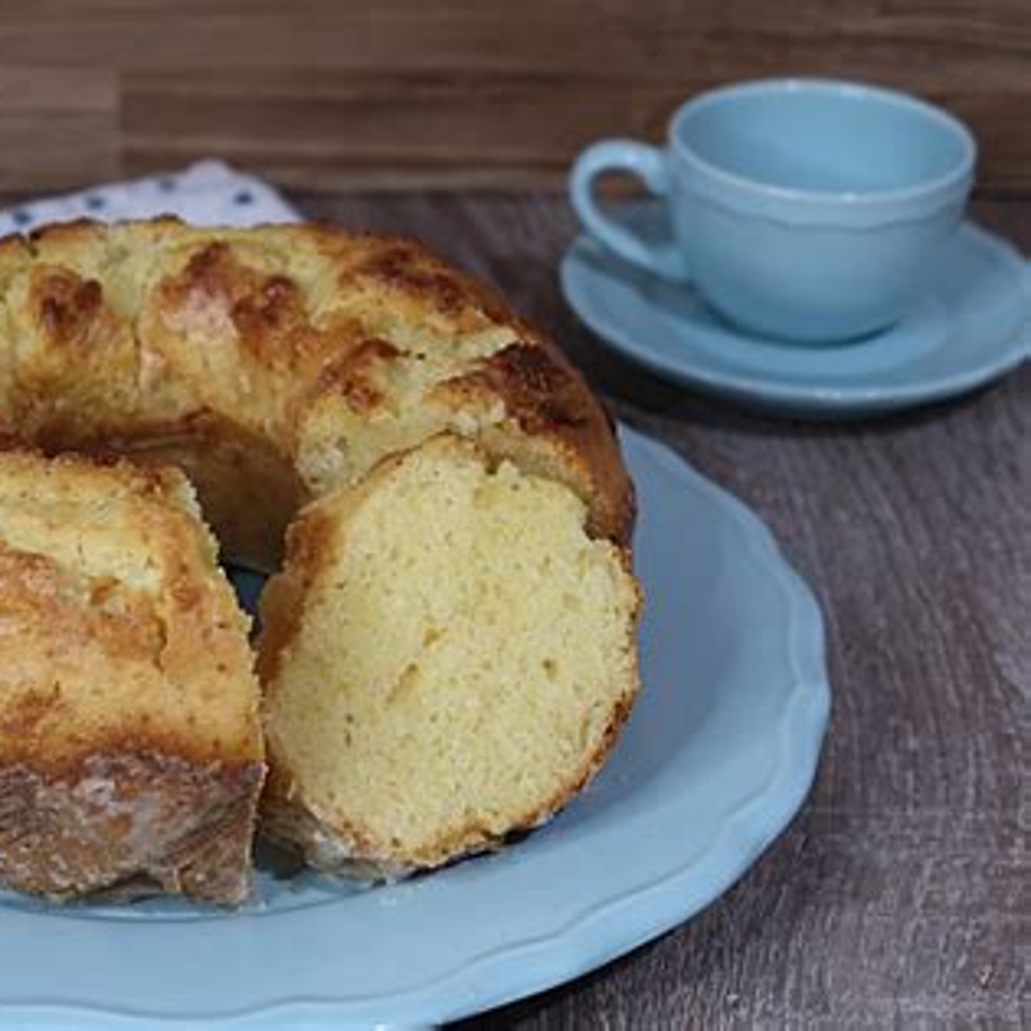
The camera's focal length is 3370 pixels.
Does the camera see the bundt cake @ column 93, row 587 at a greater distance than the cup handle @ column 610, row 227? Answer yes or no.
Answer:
No.
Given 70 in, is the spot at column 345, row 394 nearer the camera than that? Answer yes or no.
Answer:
Yes.
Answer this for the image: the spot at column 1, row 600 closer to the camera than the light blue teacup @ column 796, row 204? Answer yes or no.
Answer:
Yes.
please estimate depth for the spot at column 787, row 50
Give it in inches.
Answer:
46.4 in.
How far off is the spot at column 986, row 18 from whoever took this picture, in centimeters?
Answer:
117.1 cm.
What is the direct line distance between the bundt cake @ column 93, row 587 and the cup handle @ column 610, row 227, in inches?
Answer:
13.9 in.
